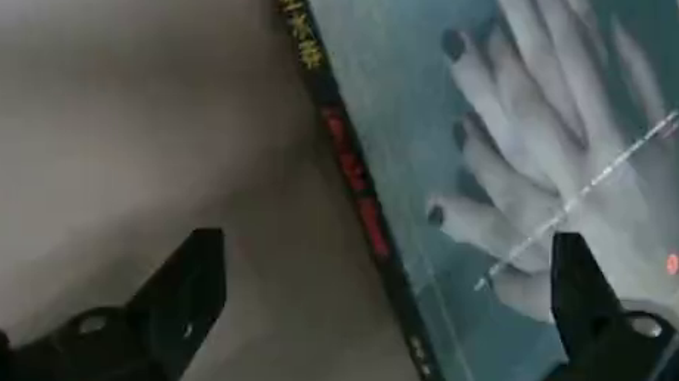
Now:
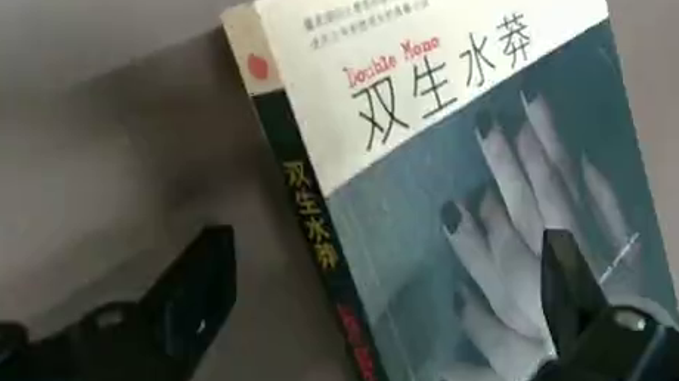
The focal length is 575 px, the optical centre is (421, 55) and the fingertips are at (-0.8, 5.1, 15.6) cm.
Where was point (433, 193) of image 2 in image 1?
[433, 17]
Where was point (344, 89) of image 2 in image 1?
out of view
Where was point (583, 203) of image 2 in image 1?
[612, 65]
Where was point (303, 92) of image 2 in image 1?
out of view
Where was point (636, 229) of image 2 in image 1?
[675, 107]
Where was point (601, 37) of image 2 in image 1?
out of view
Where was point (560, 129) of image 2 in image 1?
out of view
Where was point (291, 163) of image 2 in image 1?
out of view
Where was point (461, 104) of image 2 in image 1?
out of view
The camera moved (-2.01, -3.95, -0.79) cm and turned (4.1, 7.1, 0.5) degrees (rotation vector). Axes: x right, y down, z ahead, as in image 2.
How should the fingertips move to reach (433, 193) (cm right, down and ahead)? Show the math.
Match in image 1: (433, 17)
Lens distortion: small
Without the rotation = (433, 17) rotated by (-4.1, -7.1, -0.5) degrees = (361, 58)
Disparity in y = 58 - 193 = -135 px
Pixels from centre = 58 - 55 = 3 px
Depth = (focal length * move down - pixels from centre * move ahead) / disparity = (575 * (-3.95) - 3 * (-0.79)) / (-135) = (-2271.25 - (-2.37)) / (-135) = -2268.88 / (-135) = 16.8 cm
Right of the camera = (x - centre x) * depth / focal length = (433 - 421) * 16.8 / 575 = 0.4 cm
Down from the camera = (y - centre y) * depth / focal length = (193 - 55) * 16.8 / 575 = 4.0 cm
From the fingertips = (right, down, depth) - fingertips = (0.4, 4.0, 16.8) - (-0.8, 5.1, 15.6) = (1.2, -1.1, 1.2) cm
If I closed now, would that point be between the fingertips? maybe
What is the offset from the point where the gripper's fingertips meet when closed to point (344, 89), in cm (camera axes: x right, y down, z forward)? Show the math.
Match in image 1: out of view, so can't triangulate
Estimated depth ~ 14.7 cm
Right of the camera = (x - centre x) * depth / focal length = (344 - 421) * 14.7 / 575 = -2.0 cm
Down from the camera = (y - centre y) * depth / focal length = (89 - 55) * 14.7 / 575 = 0.9 cm
From the fingertips = (right, down, depth) - fingertips = (-2.0, 0.9, 14.7) - (-0.8, 5.1, 15.6) = (-1.2, -4.2, -0.9) cm
If I closed now, would that point be between the fingertips? no
